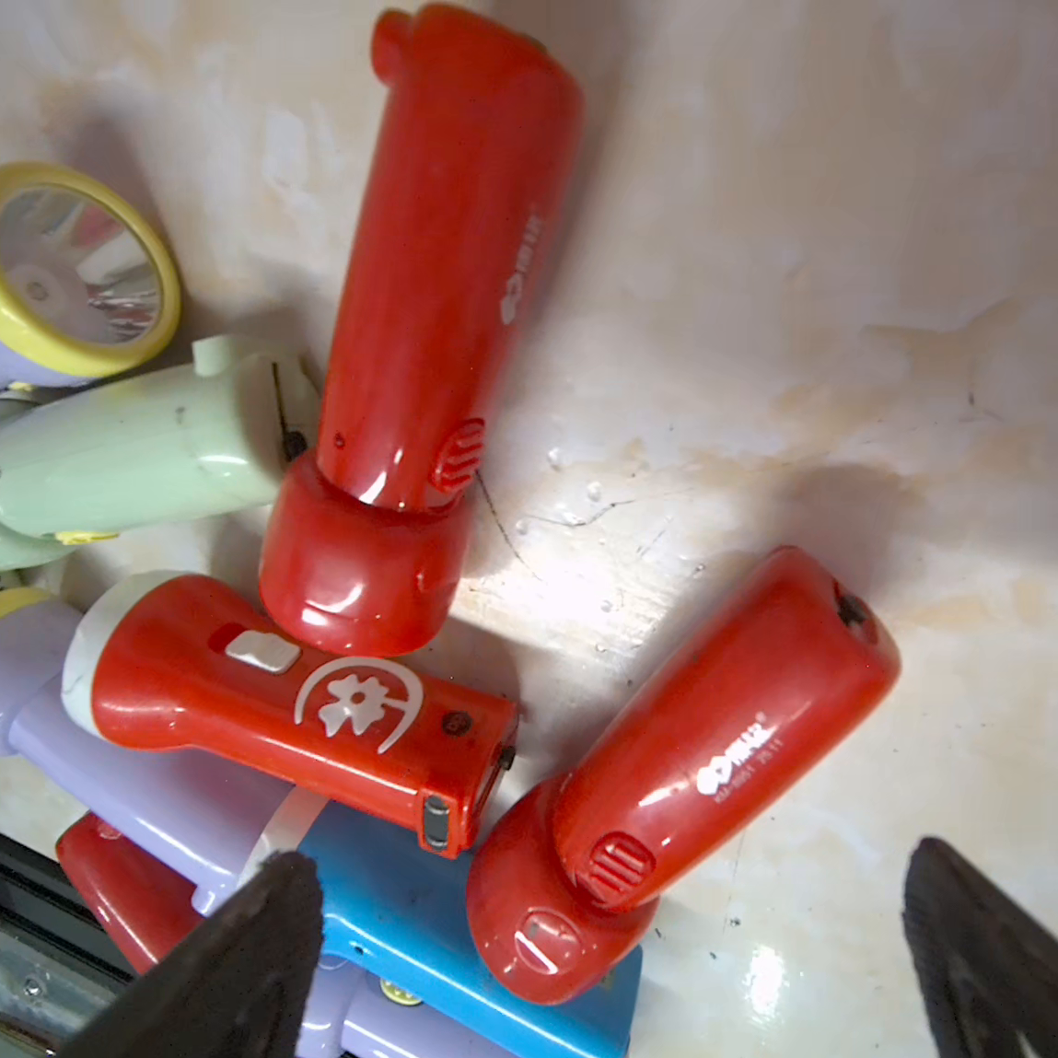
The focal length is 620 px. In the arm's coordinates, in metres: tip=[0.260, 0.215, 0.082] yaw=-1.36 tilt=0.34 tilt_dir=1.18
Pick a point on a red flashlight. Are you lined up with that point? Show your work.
Red flashlight: at (784, 669)
Going straight down, the gripper lands at: (667, 736)
Gap right in the picture: about 0.023 m
Gap up in the picture: about 0.018 m
Picture right, in the arm's axes = (cos(yaw), sin(yaw)) = (cos(-1.36), sin(-1.36)) = (0.209, -0.978)
Picture up, in the arm's axes = (-sin(yaw), cos(yaw)) = (0.978, 0.209)
Move = gap right * picture right + gap up * picture up = 0.023 * (0.209, -0.978) + 0.018 * (0.978, 0.209) = (0.022, -0.019) m
Target = tip + move = (0.260, 0.215) + (0.022, -0.019) = (0.282, 0.196) m
Length of the move = sqrt(0.022^2 + (-0.019)^2) = 0.029 m
Lined up (within 0.02 m)? 0.029 >= 0.02, so no
